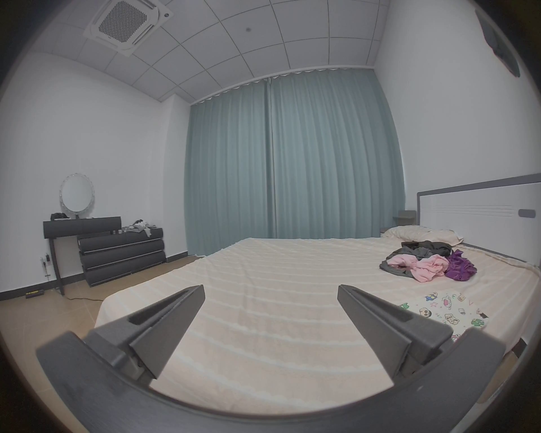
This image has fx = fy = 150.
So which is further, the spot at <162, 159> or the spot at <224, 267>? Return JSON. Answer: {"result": "spot at <162, 159>"}
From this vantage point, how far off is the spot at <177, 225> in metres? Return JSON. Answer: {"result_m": 2.17}
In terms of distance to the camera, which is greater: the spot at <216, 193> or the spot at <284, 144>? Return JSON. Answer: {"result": "spot at <216, 193>"}
